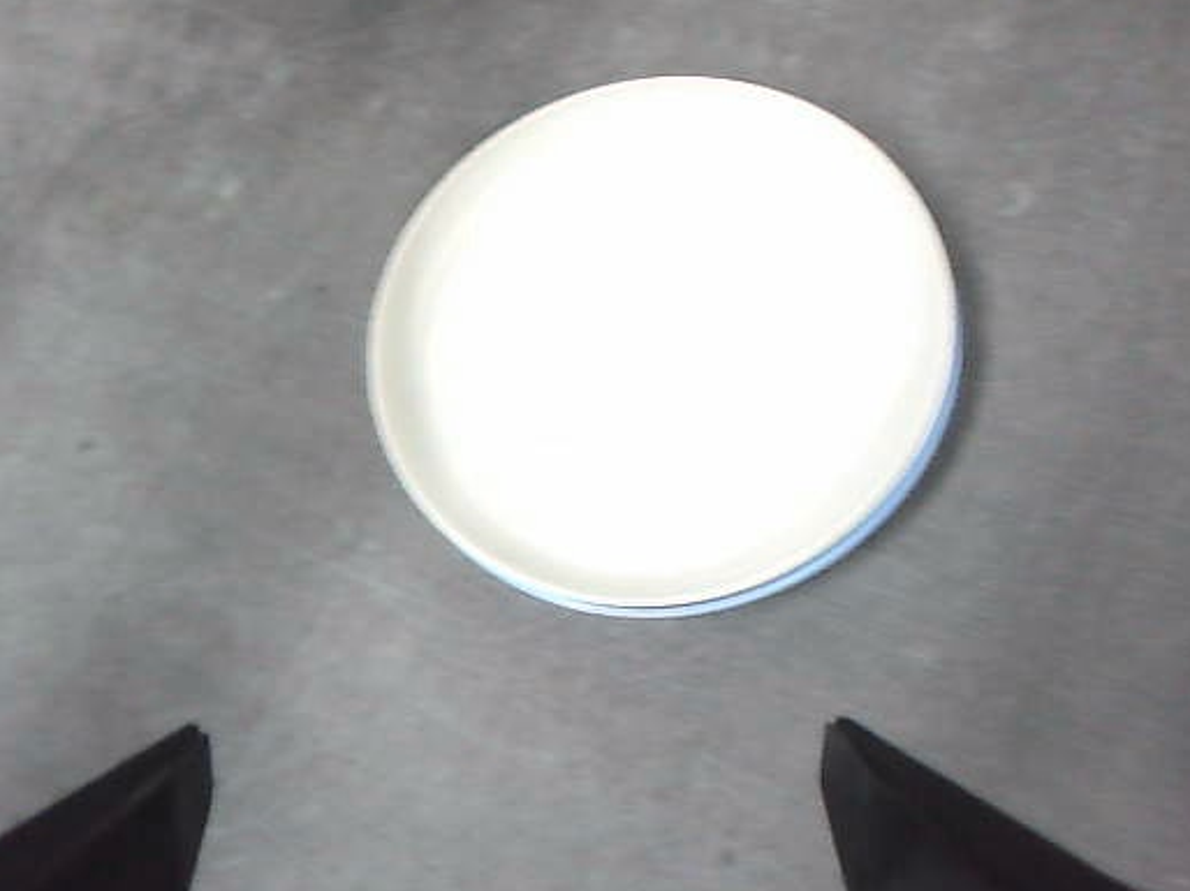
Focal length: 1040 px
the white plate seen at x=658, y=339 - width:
22 centimeters
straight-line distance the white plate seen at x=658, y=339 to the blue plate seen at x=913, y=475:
11 centimeters
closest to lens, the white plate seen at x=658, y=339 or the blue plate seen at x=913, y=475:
the blue plate
